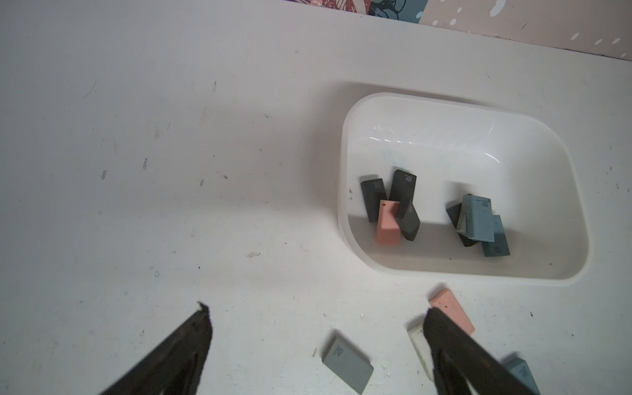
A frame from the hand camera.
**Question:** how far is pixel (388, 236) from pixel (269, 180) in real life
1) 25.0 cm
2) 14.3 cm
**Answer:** 2

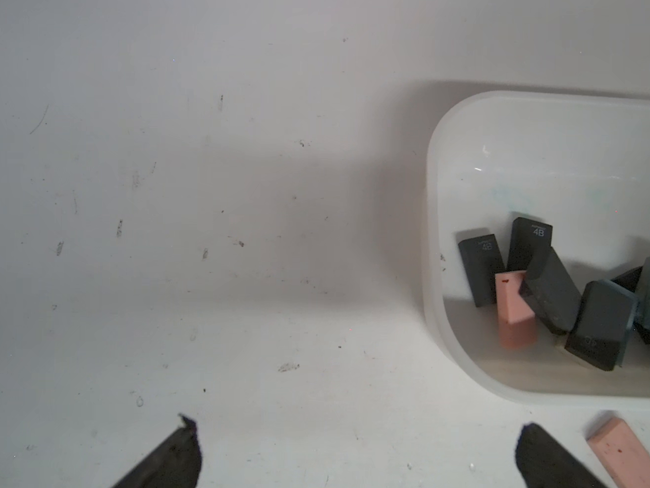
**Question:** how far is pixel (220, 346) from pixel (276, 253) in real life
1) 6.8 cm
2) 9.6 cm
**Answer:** 1

